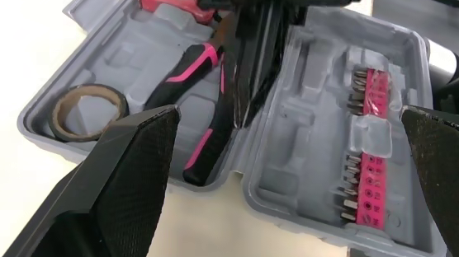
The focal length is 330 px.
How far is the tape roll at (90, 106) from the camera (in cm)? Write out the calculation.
True size: about 4.3 cm
Edge pixels: (55, 136), (113, 88)
Size in pixels = sqrt((113 - 55)^2 + (136 - 88)^2) = 75 px
Depth = focal length * true size / size in pixels = 330 * 4.3 / 75 = 18.9 cm
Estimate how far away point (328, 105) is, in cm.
23.7
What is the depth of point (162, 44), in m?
0.24
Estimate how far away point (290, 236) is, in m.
0.18
